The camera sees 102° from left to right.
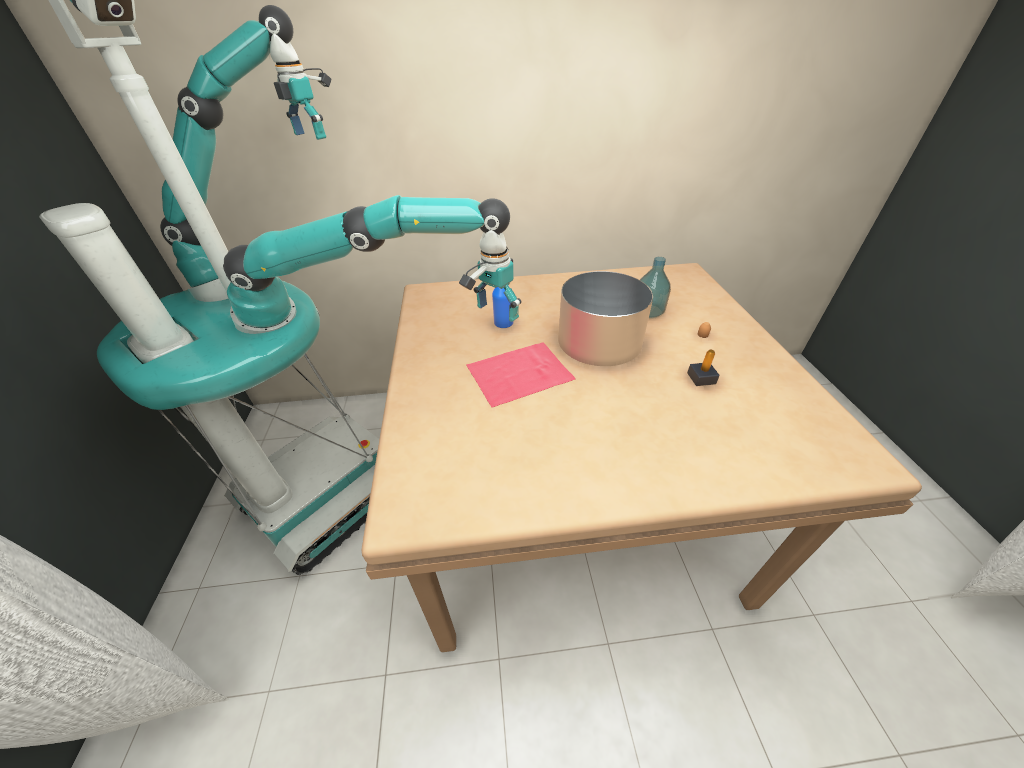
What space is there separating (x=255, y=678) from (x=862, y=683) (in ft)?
6.196

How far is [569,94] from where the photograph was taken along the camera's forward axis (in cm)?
147.8

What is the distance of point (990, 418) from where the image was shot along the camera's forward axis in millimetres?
1573

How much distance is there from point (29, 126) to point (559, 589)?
2201 millimetres

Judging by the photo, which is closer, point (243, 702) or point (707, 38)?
point (243, 702)

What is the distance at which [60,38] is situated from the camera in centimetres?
123.8

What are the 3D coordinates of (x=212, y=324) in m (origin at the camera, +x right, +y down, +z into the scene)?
(-0.819, -0.163, 1.129)

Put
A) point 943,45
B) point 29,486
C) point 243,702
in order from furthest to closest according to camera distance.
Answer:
point 943,45
point 243,702
point 29,486

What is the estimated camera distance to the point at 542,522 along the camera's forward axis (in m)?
0.840

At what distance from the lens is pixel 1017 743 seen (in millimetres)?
1155

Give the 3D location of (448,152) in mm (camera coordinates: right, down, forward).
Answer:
(-239, -872, 1555)

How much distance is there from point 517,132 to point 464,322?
2.506 feet

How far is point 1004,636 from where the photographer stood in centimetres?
135.0

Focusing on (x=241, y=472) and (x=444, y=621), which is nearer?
(x=444, y=621)

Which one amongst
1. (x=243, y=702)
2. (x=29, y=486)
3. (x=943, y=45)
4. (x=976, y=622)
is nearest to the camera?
(x=29, y=486)

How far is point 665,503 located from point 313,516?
1.303 metres

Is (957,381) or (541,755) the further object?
(957,381)

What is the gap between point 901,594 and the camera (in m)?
1.453

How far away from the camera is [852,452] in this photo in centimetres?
95.4

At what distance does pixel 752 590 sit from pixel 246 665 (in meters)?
1.673

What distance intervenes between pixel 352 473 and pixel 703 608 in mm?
1387

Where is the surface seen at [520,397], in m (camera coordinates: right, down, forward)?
(0.023, 0.036, 1.114)

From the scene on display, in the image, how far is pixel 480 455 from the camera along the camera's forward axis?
0.972 meters
